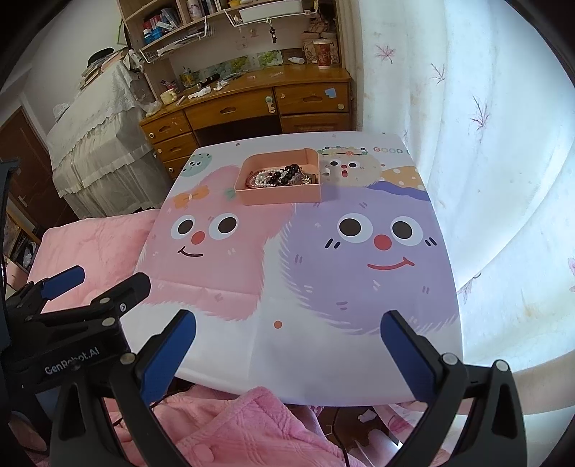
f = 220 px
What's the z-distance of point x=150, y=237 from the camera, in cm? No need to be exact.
47 cm
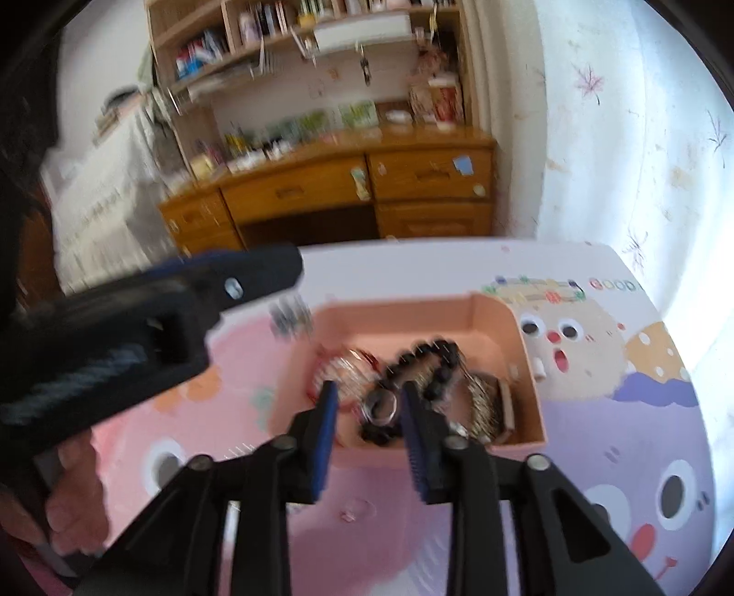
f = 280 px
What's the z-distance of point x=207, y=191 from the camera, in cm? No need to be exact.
76 cm
